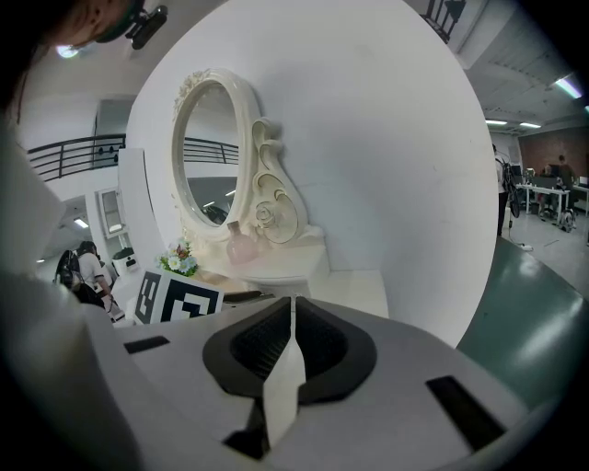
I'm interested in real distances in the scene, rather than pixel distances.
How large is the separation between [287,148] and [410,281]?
45.2 centimetres

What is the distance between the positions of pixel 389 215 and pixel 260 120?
359 millimetres

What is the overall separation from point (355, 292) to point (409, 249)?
0.160 meters

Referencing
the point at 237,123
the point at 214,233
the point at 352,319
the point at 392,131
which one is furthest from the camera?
the point at 214,233

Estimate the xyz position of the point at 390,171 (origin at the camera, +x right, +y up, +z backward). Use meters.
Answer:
(0.194, 0.124, -0.241)

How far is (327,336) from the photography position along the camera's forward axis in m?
0.067

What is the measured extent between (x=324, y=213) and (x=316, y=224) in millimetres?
33

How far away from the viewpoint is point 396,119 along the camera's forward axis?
0.200 metres

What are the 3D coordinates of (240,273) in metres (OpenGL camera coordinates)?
(-0.114, -0.086, -0.270)

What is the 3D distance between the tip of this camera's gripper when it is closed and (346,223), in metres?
0.252

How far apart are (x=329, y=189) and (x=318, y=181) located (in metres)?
0.031

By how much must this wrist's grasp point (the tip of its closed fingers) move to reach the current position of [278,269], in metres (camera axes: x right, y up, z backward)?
(-0.026, -0.017, -0.148)

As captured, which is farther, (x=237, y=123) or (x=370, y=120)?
(x=237, y=123)

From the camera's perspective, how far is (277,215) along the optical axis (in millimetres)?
329

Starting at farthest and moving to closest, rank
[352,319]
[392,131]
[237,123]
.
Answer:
[237,123] > [392,131] > [352,319]

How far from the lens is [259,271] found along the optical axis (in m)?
0.260

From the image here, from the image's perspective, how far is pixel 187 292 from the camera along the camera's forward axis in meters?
0.111

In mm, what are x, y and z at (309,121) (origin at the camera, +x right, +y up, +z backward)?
(32, 256, -273)

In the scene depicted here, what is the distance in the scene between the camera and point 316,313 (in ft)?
0.260

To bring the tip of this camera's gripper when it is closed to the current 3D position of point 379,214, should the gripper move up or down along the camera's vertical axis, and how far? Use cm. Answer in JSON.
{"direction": "up", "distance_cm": 9.1}

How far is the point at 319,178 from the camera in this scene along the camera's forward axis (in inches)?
12.13

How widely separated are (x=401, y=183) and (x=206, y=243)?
66.5 centimetres

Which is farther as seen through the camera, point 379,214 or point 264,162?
point 264,162

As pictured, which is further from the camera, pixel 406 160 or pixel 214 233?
pixel 214 233

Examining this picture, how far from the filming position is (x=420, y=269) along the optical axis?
0.263m

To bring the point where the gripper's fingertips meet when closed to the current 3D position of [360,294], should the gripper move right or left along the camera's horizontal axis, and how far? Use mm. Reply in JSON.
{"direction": "right", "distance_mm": 136}

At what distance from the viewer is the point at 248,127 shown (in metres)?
0.281
